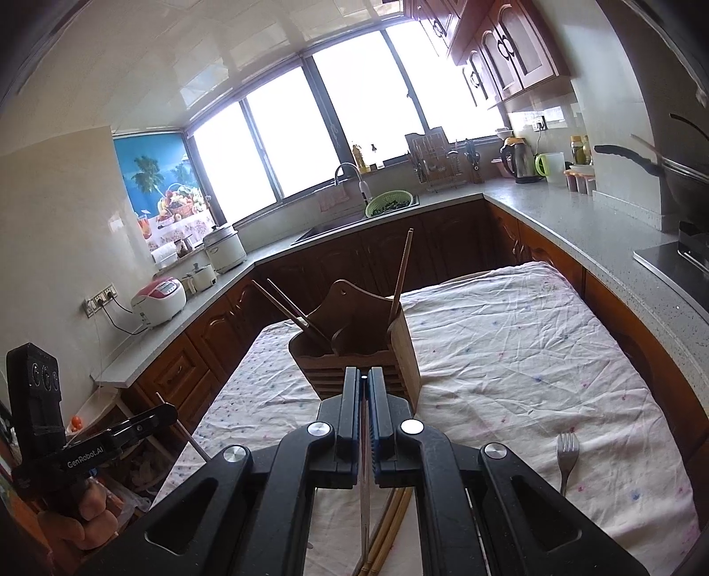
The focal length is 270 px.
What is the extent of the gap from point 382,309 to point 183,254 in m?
1.955

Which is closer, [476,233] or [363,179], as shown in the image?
[476,233]

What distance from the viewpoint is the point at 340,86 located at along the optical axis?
1.637 meters

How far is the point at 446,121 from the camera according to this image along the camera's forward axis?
1641 mm

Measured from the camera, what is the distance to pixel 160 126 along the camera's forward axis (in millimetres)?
1536

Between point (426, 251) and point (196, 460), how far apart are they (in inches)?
53.93

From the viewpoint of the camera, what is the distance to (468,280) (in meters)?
0.599

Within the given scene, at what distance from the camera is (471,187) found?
4.593ft

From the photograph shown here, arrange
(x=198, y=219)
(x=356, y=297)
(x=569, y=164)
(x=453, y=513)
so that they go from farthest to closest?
(x=198, y=219)
(x=569, y=164)
(x=356, y=297)
(x=453, y=513)

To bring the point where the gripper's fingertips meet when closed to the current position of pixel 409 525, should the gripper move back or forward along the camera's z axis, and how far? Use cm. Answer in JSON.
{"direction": "forward", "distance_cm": 8.3}

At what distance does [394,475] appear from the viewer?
0.064m

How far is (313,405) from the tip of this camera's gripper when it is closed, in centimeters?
34.0

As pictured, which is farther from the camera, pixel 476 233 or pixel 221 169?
pixel 221 169

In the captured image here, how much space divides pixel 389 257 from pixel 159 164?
6.787 ft

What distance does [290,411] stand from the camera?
1.424 feet

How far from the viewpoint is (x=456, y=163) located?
1.486m

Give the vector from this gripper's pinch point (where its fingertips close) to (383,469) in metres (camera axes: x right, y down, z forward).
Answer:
(0.005, 0.009, -0.064)

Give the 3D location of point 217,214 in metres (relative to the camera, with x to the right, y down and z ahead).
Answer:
(-1.366, -0.865, 2.266)

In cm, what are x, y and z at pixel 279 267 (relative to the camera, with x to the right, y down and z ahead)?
(-50.1, -22.6, 163.4)

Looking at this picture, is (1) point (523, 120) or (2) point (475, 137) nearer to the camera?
(1) point (523, 120)

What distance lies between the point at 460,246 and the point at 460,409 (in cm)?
120.7

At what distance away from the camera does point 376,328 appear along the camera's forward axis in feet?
1.186

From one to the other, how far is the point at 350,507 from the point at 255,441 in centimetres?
21.3

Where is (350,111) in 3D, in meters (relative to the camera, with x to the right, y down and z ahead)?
(-0.074, -1.495, 1.740)

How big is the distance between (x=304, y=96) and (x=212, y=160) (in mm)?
1065

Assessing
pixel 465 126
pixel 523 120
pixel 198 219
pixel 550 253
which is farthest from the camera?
pixel 198 219

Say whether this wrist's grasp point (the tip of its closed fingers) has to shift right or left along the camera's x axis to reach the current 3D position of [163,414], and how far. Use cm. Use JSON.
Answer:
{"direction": "left", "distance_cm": 16.0}
